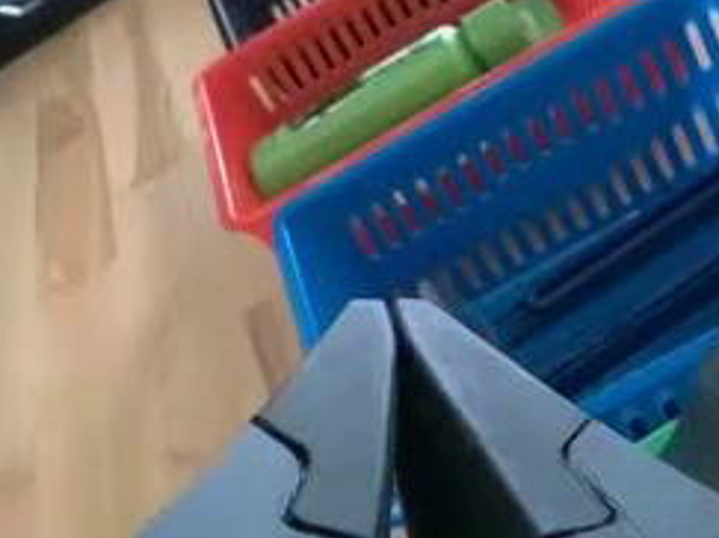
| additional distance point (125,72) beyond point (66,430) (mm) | 212 |
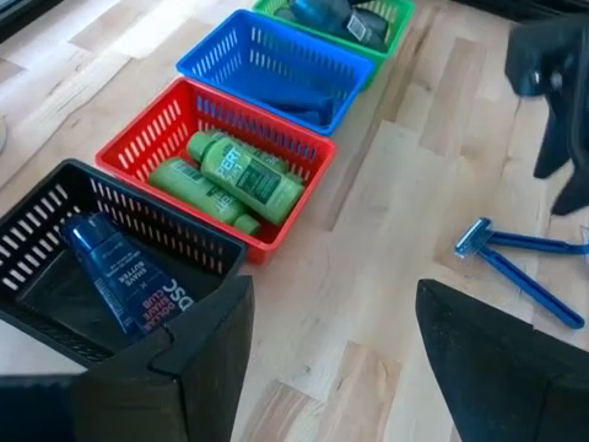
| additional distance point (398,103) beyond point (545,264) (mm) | 93 |
